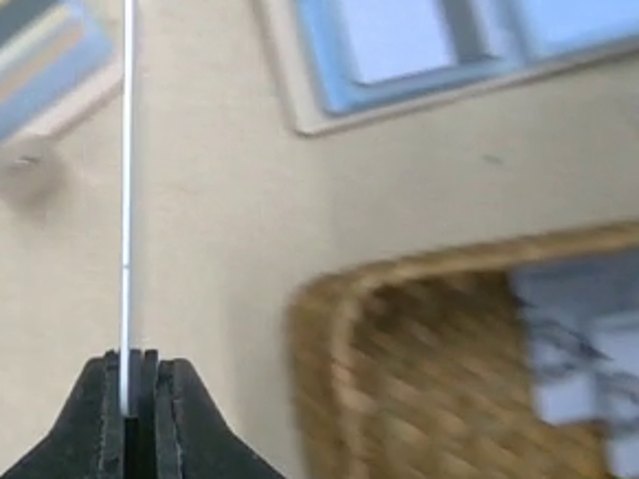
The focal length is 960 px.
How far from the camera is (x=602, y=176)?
0.36 metres

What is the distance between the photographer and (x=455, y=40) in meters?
0.34

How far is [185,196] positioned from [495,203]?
109 mm

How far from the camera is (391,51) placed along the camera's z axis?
33.6 cm

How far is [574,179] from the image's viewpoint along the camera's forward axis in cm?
35.5

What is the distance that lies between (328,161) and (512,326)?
8.4 centimetres

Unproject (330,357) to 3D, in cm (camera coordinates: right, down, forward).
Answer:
(0.2, 3.2, 27.1)

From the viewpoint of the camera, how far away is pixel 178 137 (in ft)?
1.09

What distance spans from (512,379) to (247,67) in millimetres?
141

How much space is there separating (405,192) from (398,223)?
1.1 cm

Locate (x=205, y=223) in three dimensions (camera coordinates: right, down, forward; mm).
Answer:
(-41, -6, 331)

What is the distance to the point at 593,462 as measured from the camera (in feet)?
1.13

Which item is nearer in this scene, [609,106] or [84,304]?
[84,304]

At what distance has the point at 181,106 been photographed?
33.2 cm

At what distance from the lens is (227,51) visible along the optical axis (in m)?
0.34

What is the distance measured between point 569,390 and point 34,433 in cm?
18.2

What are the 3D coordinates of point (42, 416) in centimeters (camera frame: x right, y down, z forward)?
(-9.4, 6.0, 31.7)

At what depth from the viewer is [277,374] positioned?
13.02 inches

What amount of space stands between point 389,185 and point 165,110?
8.3 cm
